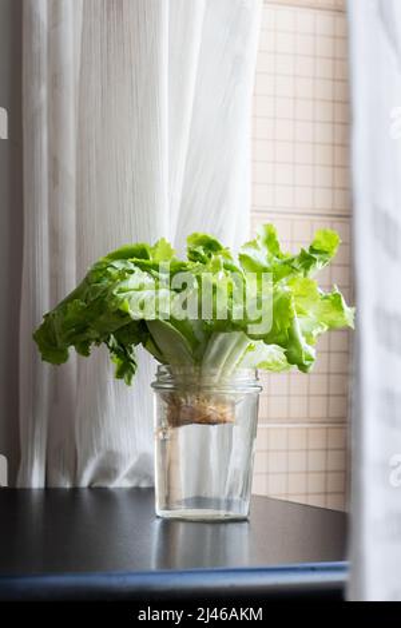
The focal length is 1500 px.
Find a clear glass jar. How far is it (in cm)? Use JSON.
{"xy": [205, 442], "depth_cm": 126.1}
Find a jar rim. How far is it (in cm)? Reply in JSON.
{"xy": [205, 377], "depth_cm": 129.7}
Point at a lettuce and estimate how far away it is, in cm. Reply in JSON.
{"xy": [181, 313], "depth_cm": 129.4}
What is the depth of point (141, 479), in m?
1.576
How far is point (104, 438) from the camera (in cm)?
154.6
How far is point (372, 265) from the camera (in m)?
0.862
